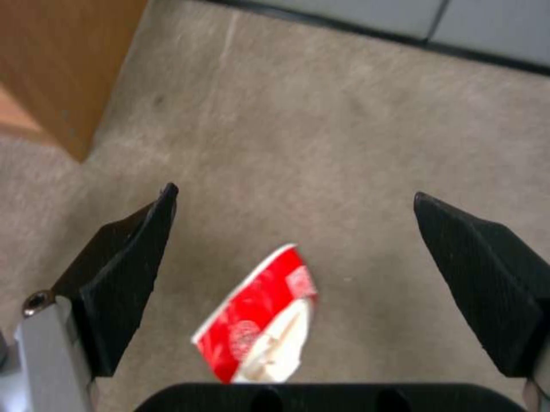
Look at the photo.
the crushed red-and-white cup located at column 260, row 317 camera range = 0.346 m.
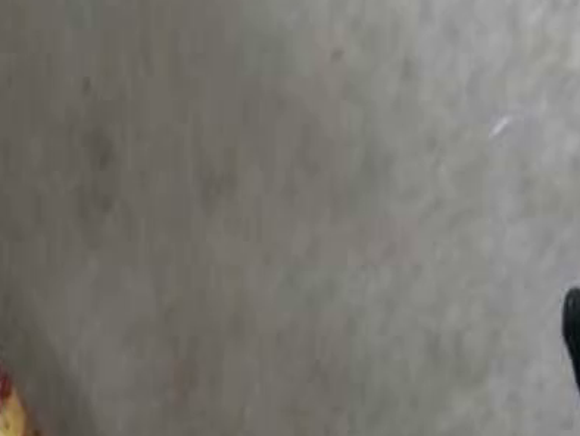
pixel column 530, row 245 camera range = 0.256 m.
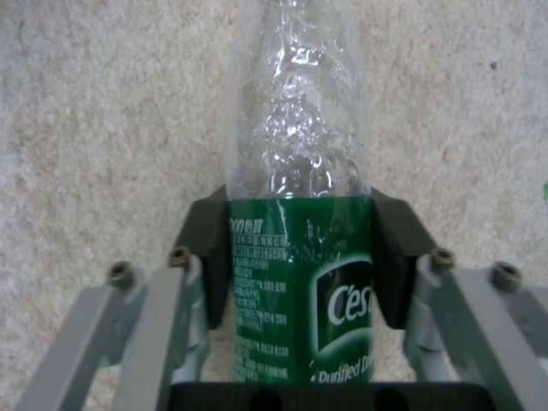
pixel column 118, row 16 camera range = 0.129 m.
